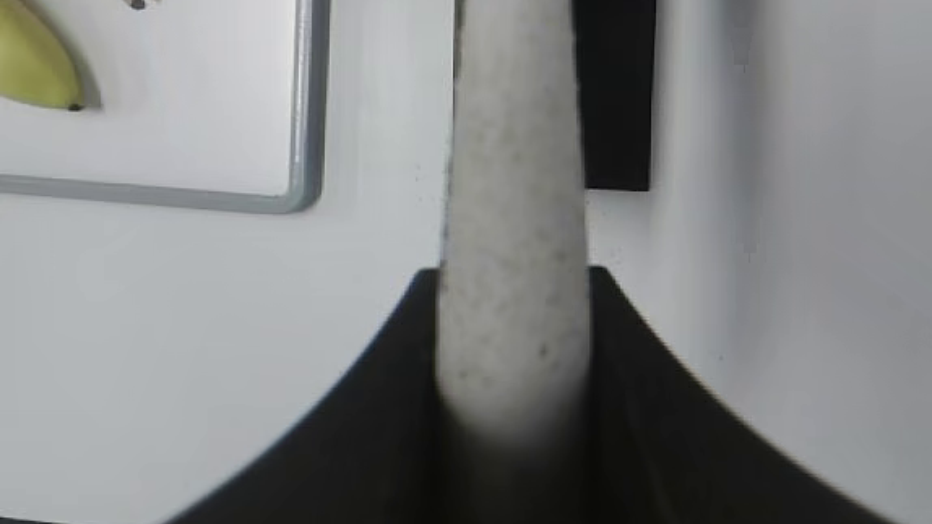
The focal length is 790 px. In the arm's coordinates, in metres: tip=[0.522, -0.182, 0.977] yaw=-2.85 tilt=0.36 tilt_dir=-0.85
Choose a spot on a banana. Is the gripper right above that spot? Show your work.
Banana: at (38, 72)
Where the gripper would land: (515, 332)
Error right in the picture ≈ -0.209 m
Error up in the picture ≈ 0.043 m
Picture right, in the arm's axes = (cos(yaw), sin(yaw)) = (cos(-2.85), sin(-2.85)) = (-0.958, -0.287)
Picture up, in the arm's axes = (-sin(yaw), cos(yaw)) = (0.287, -0.958)
Move = error right * picture right + error up * picture up = -0.209 * (-0.958, -0.287) + 0.043 * (0.287, -0.958) = (0.213, 0.019) m
Goal = tip + move = (0.522, -0.182) + (0.213, 0.019) = (0.735, -0.163) m
Length of the move = sqrt(0.213^2 + 0.019^2) = 0.214 m
Lined up (within 0.02 m)? 0.214 >= 0.02, so no
